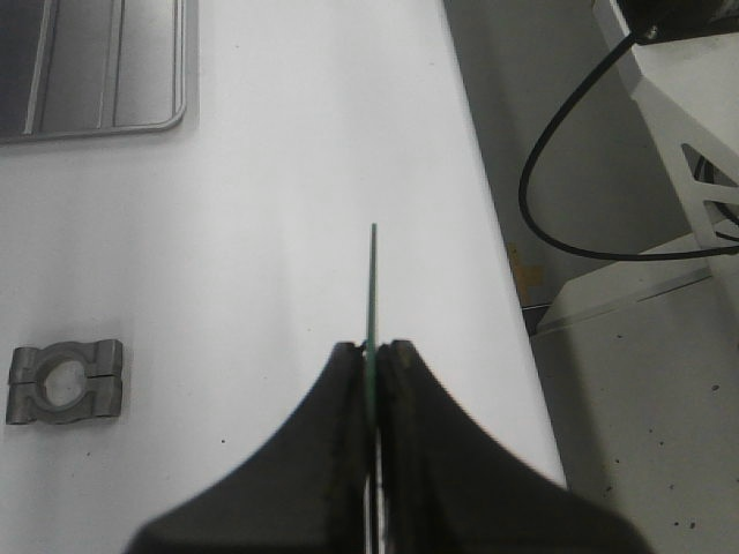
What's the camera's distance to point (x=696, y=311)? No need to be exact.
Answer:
23 in or so.
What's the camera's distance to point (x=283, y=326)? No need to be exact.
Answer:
12 in or so.
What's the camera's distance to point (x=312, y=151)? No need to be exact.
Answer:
14 in or so.
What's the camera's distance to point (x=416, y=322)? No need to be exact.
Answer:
12 in or so.
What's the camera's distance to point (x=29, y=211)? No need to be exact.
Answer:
13 in or so.
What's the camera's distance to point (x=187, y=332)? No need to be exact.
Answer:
12 in or so.
